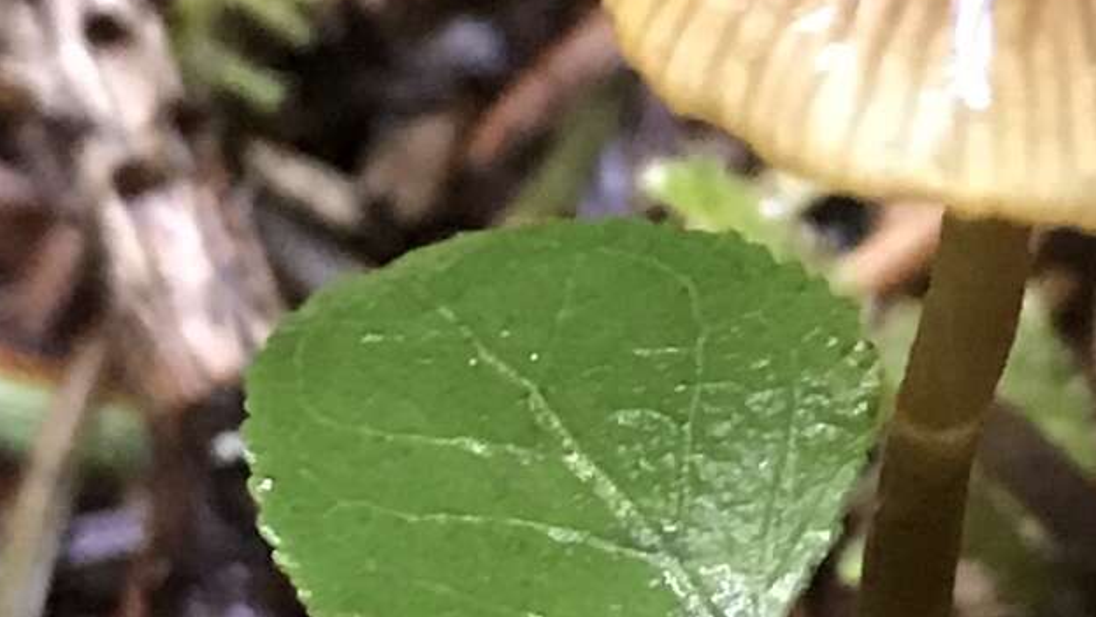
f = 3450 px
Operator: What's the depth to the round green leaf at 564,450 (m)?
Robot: 0.09 m
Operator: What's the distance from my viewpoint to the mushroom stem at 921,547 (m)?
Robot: 0.09 m
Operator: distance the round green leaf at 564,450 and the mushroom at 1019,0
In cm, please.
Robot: 2 cm
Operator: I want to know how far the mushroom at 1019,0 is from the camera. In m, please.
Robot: 0.08 m
